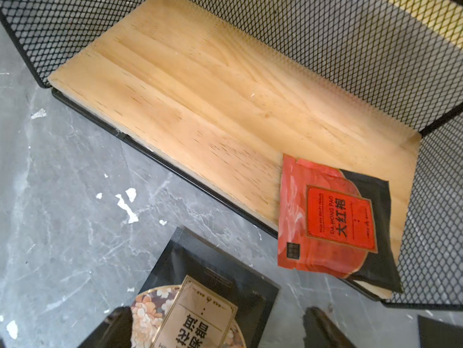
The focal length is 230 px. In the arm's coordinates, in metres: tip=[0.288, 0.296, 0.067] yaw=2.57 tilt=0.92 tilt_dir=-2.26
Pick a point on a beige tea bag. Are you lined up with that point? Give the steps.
Beige tea bag: pixel (191, 338)
Spot straight below the gripper: (204, 316)
Offset right in the image ≈ -0.007 m
Offset up in the image ≈ -0.009 m
Image right, in the arm's axes = (cos(yaw), sin(yaw)) = (cos(2.57), sin(2.57)) = (-0.841, 0.541)
Image up, in the arm's axes = (-sin(yaw), cos(yaw)) = (-0.541, -0.841)
Move = offset right · image right + offset up · image up = -0.007 · (-0.841, 0.541) + (-0.009) · (-0.541, -0.841) = (0.011, 0.004) m
Goal = tip + move = (0.288, 0.296) + (0.011, 0.004) = (0.299, 0.300) m
Distance to move = √(0.011² + 0.004²) = 0.012 m
Lined up (within 0.02 m)? 0.012 < 0.02, so yes
